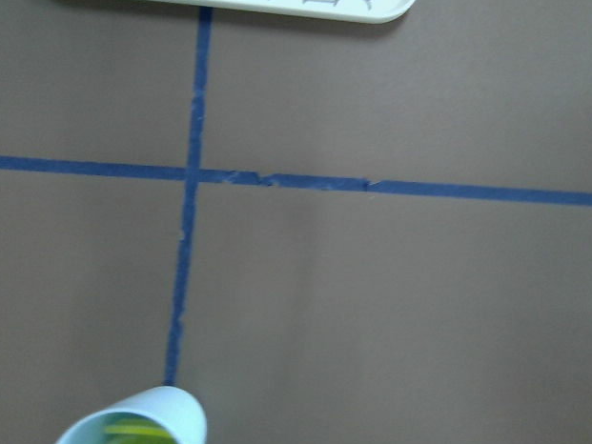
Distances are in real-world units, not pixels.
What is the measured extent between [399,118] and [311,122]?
0.067m

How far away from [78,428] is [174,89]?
0.235 m

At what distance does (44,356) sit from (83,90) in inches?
7.75

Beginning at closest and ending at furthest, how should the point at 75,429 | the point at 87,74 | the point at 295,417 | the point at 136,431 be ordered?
the point at 75,429 < the point at 136,431 < the point at 295,417 < the point at 87,74

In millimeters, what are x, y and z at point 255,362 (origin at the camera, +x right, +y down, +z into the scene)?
(-28, 100, 314)

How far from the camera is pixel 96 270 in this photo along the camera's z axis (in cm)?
32.0

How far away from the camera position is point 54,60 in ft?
1.095

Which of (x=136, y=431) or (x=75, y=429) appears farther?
(x=136, y=431)

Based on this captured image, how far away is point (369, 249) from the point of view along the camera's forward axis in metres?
0.322

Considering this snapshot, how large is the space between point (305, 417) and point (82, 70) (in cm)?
30.4

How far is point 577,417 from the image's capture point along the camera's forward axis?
1.026 ft

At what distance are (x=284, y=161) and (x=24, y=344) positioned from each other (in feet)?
0.747

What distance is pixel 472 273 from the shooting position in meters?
0.321

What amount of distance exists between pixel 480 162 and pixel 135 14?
0.285m

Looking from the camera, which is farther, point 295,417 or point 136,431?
point 295,417

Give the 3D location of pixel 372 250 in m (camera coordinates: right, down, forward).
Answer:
(0.056, 0.021, 0.322)

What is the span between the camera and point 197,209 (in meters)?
0.324

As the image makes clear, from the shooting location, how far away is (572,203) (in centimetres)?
32.6

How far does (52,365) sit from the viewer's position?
0.314m

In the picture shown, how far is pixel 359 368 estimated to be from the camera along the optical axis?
314 millimetres

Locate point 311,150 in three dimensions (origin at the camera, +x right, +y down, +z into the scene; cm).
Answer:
(1.1, -5.4, 32.9)

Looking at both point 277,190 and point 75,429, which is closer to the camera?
point 75,429

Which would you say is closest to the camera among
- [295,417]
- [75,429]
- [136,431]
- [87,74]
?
[75,429]
